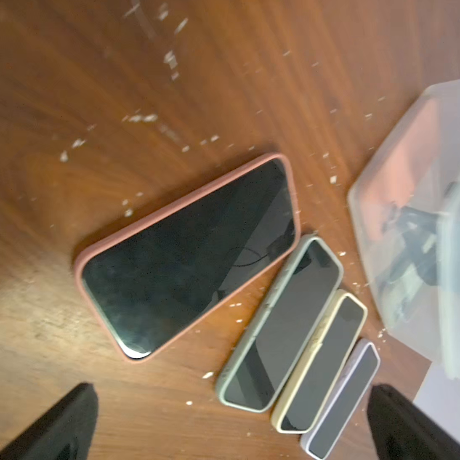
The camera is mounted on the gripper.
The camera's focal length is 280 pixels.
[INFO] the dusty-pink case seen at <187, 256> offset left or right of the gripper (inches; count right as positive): -1.0
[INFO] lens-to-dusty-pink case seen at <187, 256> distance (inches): 6.8
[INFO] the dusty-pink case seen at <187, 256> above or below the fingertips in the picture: above
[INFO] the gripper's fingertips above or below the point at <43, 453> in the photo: above
